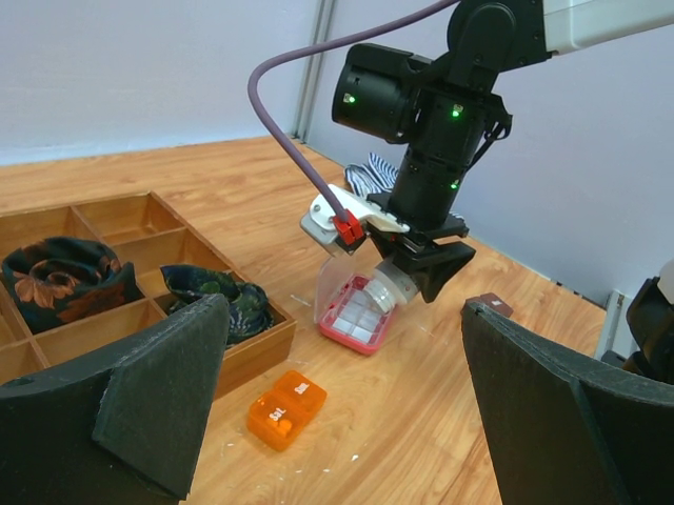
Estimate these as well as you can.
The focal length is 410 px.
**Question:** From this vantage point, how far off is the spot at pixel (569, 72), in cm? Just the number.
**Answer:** 64.0

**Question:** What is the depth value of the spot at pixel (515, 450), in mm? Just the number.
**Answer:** 100

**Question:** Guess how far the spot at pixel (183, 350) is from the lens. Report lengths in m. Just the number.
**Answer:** 0.110

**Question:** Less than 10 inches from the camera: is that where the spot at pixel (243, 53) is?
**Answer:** no

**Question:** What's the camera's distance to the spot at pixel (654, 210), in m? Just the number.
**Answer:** 0.630

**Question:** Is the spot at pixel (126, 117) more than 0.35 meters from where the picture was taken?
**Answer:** yes

